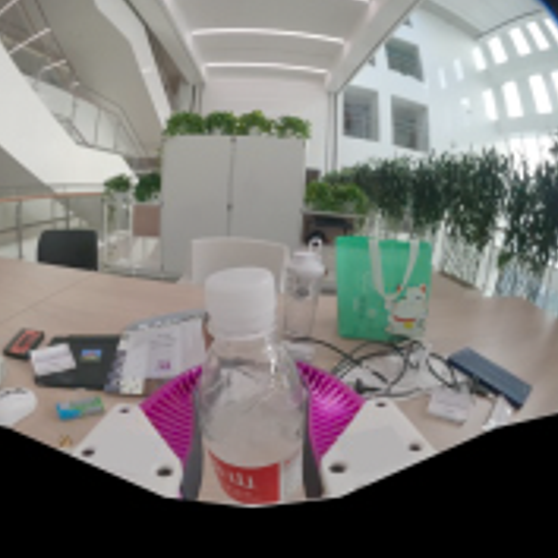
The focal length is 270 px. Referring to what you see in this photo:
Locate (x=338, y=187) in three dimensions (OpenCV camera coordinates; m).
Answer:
(0.639, -0.939, 2.719)

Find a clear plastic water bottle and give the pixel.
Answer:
(250, 386)

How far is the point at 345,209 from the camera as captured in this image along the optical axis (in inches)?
108.47

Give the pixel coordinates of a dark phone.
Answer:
[490,376]

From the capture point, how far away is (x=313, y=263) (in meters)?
0.579

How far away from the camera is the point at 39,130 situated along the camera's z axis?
1892 mm

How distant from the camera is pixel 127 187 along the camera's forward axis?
2.642 metres

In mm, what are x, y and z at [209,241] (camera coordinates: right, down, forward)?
(-257, -139, 995)

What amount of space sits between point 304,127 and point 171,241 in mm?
1833

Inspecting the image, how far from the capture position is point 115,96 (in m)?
3.715

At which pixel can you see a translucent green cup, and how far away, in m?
(370, 291), 0.615 m

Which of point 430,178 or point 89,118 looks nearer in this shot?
point 430,178

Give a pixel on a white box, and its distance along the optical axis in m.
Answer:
(165, 342), 0.517 m

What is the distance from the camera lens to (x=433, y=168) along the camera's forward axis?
2717mm

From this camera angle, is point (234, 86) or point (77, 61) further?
point (234, 86)

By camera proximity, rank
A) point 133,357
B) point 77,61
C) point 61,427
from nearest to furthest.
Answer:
point 61,427 < point 133,357 < point 77,61

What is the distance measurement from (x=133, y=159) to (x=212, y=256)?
5.665 m

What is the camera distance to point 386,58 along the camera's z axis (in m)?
4.901

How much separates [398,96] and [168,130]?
606.5cm

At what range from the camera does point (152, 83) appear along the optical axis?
153.46 inches

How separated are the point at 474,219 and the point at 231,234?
2540 millimetres

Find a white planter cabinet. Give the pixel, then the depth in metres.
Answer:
(231, 197), 2.612 metres

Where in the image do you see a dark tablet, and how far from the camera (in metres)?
(77, 360), 0.402 metres
